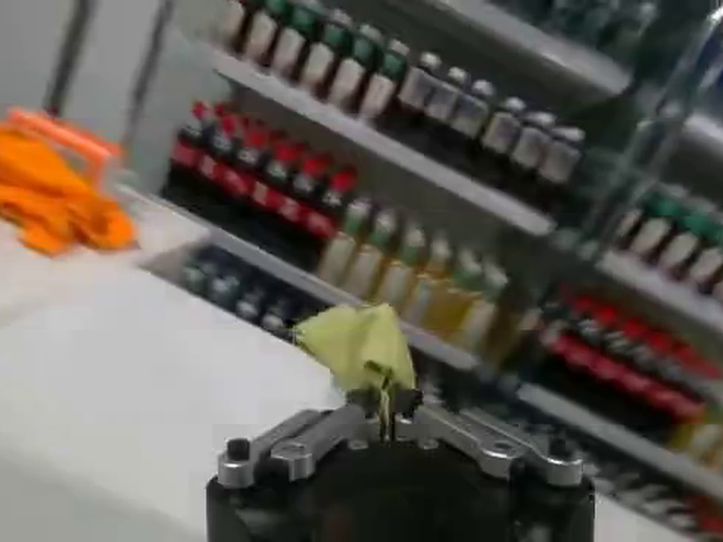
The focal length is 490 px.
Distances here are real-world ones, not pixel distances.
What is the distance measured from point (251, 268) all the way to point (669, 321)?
4.026ft

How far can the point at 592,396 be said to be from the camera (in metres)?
1.191

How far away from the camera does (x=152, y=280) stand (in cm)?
61.7

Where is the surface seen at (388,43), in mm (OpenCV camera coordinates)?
(59, -511, 1097)

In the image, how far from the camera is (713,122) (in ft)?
3.554

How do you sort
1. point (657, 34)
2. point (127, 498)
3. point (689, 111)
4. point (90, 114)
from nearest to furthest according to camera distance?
1. point (127, 498)
2. point (689, 111)
3. point (657, 34)
4. point (90, 114)

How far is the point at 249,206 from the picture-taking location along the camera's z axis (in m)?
1.143

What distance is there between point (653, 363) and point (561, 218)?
428 millimetres

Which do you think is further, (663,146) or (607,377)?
(607,377)

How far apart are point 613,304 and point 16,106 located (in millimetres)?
2172

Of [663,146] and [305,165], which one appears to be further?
[305,165]

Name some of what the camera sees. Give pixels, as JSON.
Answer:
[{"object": "green fabric", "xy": [357, 345]}]

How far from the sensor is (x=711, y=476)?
1.169 m

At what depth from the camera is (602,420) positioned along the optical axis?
1.168 meters

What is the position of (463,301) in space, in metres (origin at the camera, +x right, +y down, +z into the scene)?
(0.242, 0.072, 1.161)

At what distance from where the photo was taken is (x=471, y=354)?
1.160 m

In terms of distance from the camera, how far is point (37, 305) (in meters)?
0.463

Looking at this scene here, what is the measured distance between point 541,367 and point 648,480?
0.529 m
